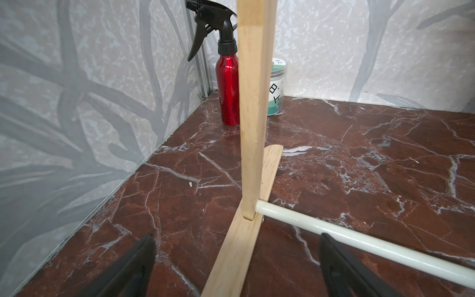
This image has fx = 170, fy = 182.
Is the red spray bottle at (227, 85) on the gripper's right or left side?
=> Looks like left.
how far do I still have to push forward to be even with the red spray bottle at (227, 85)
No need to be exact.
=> About 24 cm.
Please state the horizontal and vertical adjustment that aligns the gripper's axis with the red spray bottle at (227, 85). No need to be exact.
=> Go 1 cm to the left and 5 cm up.
